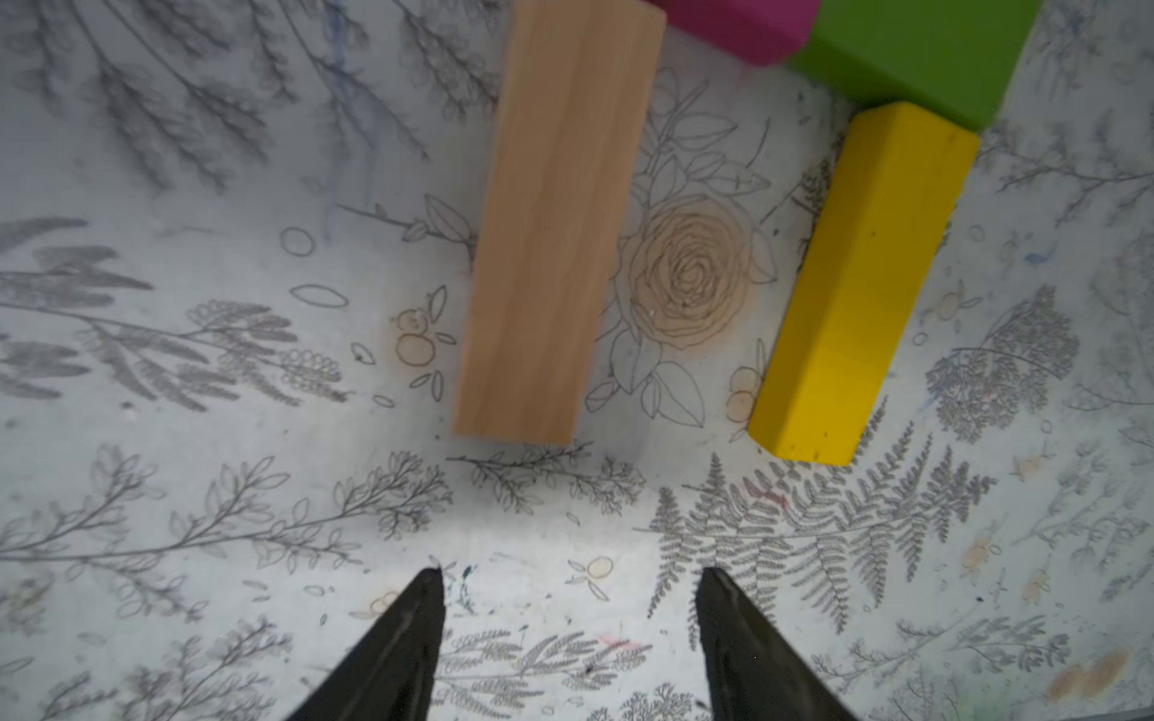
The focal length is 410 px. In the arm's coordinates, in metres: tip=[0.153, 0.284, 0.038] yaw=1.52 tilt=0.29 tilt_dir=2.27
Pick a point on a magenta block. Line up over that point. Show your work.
Magenta block: pixel (759, 31)
Where the gripper would land: (553, 513)
Gap right in the image: about 0.044 m
Gap up in the image: about 0.115 m
Image right, in the arm's axes = (cos(yaw), sin(yaw)) = (cos(1.52), sin(1.52)) = (0.051, 0.999)
Image up, in the arm's axes = (-sin(yaw), cos(yaw)) = (-0.999, 0.051)
Move = gap right * image right + gap up * image up = 0.044 * (0.051, 0.999) + 0.115 * (-0.999, 0.051) = (-0.113, 0.050) m
Goal = tip + move = (0.153, 0.284) + (-0.113, 0.050) = (0.040, 0.334) m
Length of the move = sqrt((-0.113)^2 + 0.050^2) = 0.124 m
Already lined up (within 0.02 m)? 0.124 >= 0.02, so no
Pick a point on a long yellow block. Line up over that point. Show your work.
Long yellow block: pixel (907, 156)
Where the gripper would land: (553, 513)
Gap right in the image: about 0.089 m
Gap up in the image: about 0.095 m
Image right, in the arm's axes = (cos(yaw), sin(yaw)) = (cos(1.52), sin(1.52)) = (0.051, 0.999)
Image up, in the arm's axes = (-sin(yaw), cos(yaw)) = (-0.999, 0.051)
Move = gap right * image right + gap up * image up = 0.089 * (0.051, 0.999) + 0.095 * (-0.999, 0.051) = (-0.090, 0.094) m
Goal = tip + move = (0.153, 0.284) + (-0.090, 0.094) = (0.063, 0.378) m
Length of the move = sqrt((-0.090)^2 + 0.094^2) = 0.130 m
Already lined up (within 0.02 m)? 0.130 >= 0.02, so no
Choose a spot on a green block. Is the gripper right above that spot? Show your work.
Green block: pixel (931, 53)
Where the gripper would land: (553, 513)
Gap right in the image: about 0.090 m
Gap up in the image: about 0.116 m
Image right, in the arm's axes = (cos(yaw), sin(yaw)) = (cos(1.52), sin(1.52)) = (0.051, 0.999)
Image up, in the arm's axes = (-sin(yaw), cos(yaw)) = (-0.999, 0.051)
Move = gap right * image right + gap up * image up = 0.090 * (0.051, 0.999) + 0.116 * (-0.999, 0.051) = (-0.111, 0.096) m
Goal = tip + move = (0.153, 0.284) + (-0.111, 0.096) = (0.042, 0.380) m
Length of the move = sqrt((-0.111)^2 + 0.096^2) = 0.147 m
Lined up (within 0.02 m)? 0.147 >= 0.02, so no
